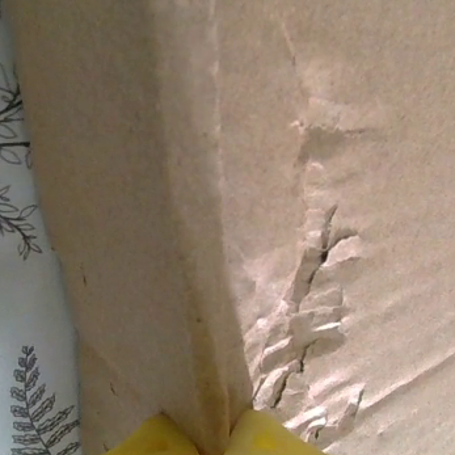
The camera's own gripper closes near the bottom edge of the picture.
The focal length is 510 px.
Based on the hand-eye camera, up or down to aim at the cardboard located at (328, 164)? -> Up.
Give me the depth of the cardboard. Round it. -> Roughly 11cm.
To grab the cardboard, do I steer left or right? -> Right.
